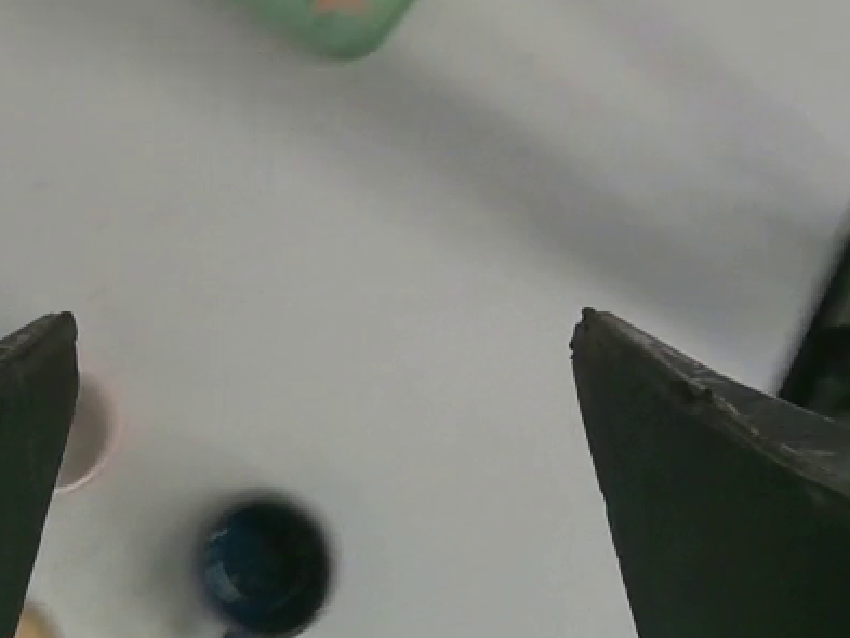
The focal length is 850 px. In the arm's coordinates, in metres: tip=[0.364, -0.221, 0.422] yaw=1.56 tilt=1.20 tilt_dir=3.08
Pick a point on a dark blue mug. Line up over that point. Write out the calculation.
Dark blue mug: at (267, 554)
Where the gripper would land: (255, 460)
Gap right in the image ≈ 0.009 m
Gap up in the image ≈ -0.057 m
Image right, in the arm's axes = (cos(yaw), sin(yaw)) = (cos(1.56), sin(1.56)) = (0.011, 1.000)
Image up, in the arm's axes = (-sin(yaw), cos(yaw)) = (-1.000, 0.011)
Move = gap right · image right + gap up · image up = 0.009 · (0.011, 1.000) + (-0.057) · (-1.000, 0.011) = (0.057, 0.008) m
New position = tip + move = (0.364, -0.221) + (0.057, 0.008) = (0.421, -0.213) m
Length of the move = √(0.057² + 0.008²) = 0.058 m
Lined up to begin with (within 0.02 m)? 0.058 ≥ 0.02, so no
